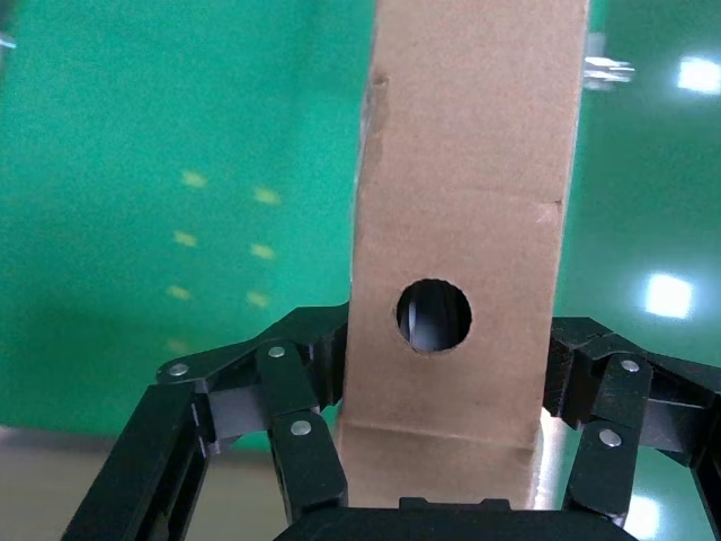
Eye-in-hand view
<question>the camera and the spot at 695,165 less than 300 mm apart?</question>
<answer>No.</answer>
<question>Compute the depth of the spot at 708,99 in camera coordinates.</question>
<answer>589 mm.</answer>
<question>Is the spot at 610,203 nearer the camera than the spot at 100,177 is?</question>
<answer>No.</answer>
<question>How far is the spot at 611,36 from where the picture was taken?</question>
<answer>575 mm.</answer>
